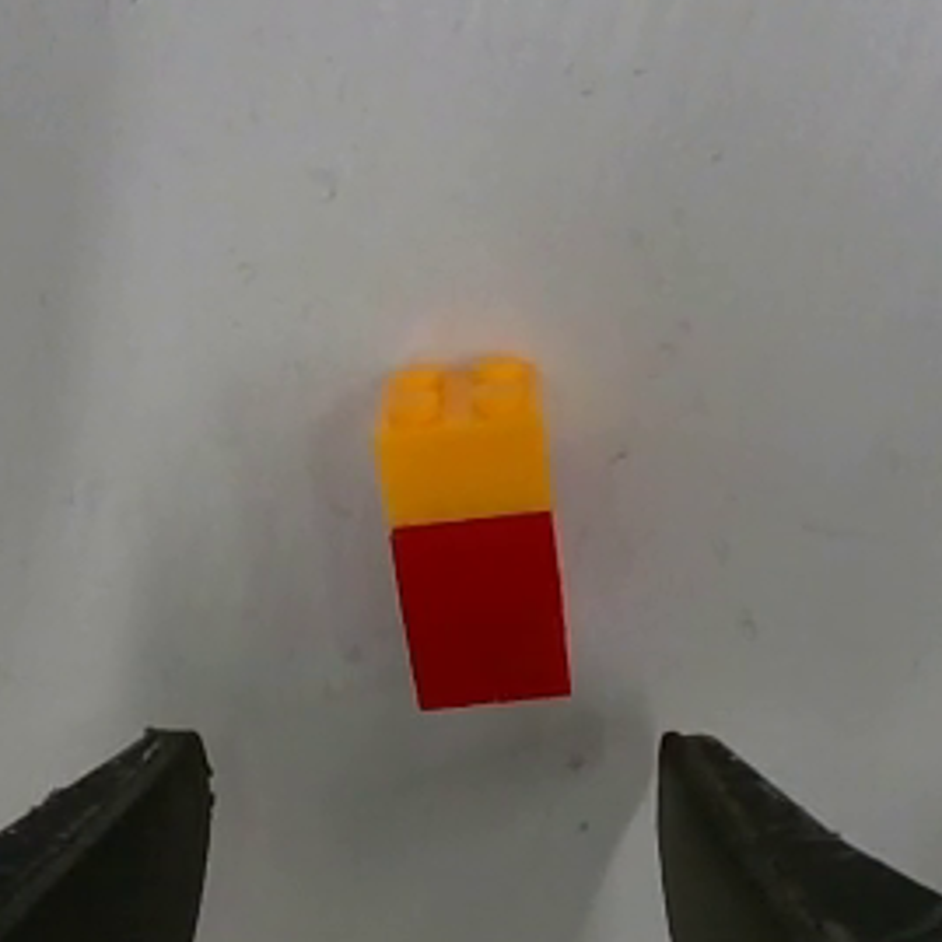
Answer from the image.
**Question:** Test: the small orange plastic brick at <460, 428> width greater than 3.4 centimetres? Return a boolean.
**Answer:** false

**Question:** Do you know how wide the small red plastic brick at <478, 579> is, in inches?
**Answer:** 0.6 inches

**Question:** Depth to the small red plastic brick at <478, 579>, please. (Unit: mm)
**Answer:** 134 millimetres

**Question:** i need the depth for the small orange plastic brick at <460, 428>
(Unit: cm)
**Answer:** 12.8 centimetres

